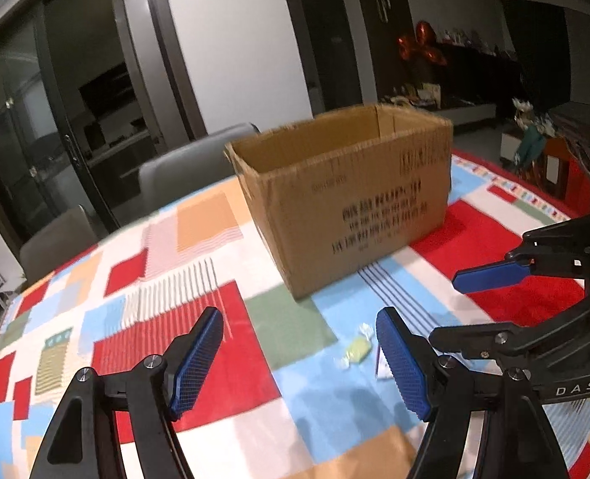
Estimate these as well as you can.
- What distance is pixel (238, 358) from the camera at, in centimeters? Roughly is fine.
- 24 cm
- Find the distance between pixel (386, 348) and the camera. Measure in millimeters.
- 99 mm
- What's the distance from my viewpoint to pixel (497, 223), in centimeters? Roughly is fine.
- 30 cm
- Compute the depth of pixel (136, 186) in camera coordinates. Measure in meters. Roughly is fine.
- 2.84 m
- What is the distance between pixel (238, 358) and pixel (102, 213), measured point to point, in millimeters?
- 1511 mm
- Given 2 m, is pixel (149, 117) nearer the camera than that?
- Yes
